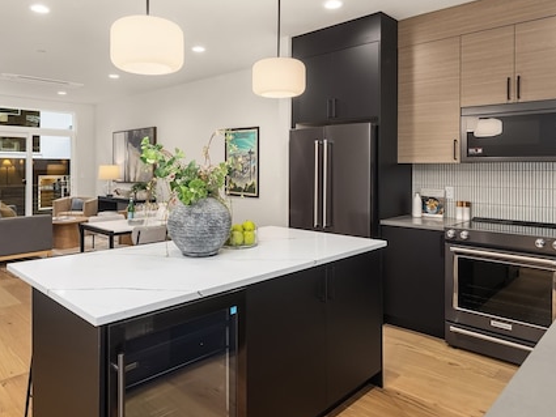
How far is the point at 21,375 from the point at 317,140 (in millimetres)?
2867

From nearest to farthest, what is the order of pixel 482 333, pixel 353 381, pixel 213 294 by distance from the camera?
pixel 213 294
pixel 353 381
pixel 482 333

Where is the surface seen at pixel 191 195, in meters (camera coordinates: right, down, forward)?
(-0.40, -0.06, 2.05)

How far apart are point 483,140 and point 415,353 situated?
167 cm

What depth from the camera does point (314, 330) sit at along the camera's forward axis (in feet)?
7.30

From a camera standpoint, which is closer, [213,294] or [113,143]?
[213,294]

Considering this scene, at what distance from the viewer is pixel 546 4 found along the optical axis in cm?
324

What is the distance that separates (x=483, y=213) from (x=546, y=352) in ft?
9.72

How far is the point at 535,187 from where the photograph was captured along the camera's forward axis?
11.9ft

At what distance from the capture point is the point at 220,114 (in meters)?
6.34

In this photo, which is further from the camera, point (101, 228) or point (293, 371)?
point (101, 228)

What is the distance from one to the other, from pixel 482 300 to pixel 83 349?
2834 mm

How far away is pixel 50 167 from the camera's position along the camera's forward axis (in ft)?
29.2

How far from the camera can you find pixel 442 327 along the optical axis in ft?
11.7

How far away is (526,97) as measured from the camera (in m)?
3.31

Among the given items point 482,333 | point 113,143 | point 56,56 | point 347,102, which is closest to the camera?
point 482,333

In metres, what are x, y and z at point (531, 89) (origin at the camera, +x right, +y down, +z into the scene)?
(1.75, -0.82, 3.29)

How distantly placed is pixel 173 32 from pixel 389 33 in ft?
8.16

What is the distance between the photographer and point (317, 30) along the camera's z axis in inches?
164

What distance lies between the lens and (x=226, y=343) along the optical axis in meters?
1.78

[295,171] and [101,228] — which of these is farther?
[101,228]

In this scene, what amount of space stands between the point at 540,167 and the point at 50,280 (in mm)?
3503

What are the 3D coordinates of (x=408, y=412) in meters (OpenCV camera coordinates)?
(0.72, 1.14, 2.52)
